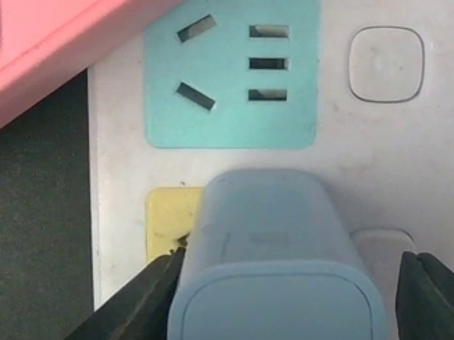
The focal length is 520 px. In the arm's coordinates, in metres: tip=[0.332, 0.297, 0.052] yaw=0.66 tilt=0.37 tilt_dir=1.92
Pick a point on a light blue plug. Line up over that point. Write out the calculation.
Light blue plug: at (260, 229)
Spot straight below the gripper: (296, 279)
Offset right in the picture ≈ -0.008 m
Offset up in the picture ≈ 0.016 m
Picture right, in the arm's axes = (cos(yaw), sin(yaw)) = (cos(0.66), sin(0.66)) = (0.790, 0.613)
Picture up, in the arm's axes = (-sin(yaw), cos(yaw)) = (-0.613, 0.790)
Move = offset right · picture right + offset up · picture up = -0.008 · (0.790, 0.613) + 0.016 · (-0.613, 0.790) = (-0.016, 0.008) m
Goal = tip + move = (0.332, 0.297) + (-0.016, 0.008) = (0.316, 0.305) m
Length of the move = √((-0.016)² + 0.008²) = 0.018 m
Already lined up (within 0.02 m)? 0.018 < 0.02, so yes
